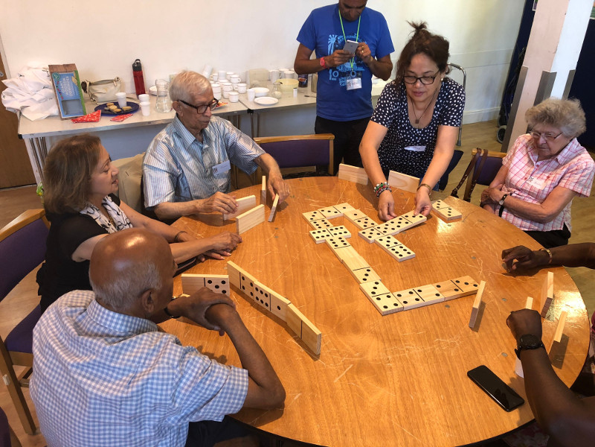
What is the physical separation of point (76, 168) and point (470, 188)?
234 cm

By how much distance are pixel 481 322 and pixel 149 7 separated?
405cm

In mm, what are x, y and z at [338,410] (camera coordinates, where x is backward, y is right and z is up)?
(-1234, 119, -538)

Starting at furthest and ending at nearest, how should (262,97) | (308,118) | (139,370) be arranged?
(308,118), (262,97), (139,370)

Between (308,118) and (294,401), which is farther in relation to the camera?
(308,118)

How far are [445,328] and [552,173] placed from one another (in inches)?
60.3

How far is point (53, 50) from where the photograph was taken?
3867 millimetres

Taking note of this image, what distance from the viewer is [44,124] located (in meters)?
3.43

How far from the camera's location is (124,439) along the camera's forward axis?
112 cm

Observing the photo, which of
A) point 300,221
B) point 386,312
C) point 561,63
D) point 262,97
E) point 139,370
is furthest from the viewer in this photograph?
point 262,97

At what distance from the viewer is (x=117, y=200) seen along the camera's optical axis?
7.63 feet

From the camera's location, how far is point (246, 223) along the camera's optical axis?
2080mm

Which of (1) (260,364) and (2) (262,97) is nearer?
(1) (260,364)

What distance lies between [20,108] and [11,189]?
125 cm

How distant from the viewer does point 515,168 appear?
2.67 m

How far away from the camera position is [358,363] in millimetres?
1379

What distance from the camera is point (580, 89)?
556 centimetres

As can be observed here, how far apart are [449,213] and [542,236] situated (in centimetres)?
76

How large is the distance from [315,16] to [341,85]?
0.56 meters

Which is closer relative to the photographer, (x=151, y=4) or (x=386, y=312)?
(x=386, y=312)

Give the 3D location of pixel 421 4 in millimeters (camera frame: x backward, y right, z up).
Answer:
(-5340, 1546, 2725)

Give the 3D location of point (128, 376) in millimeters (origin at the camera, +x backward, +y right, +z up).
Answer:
(-1098, -434, -392)

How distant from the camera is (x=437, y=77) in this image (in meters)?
2.39
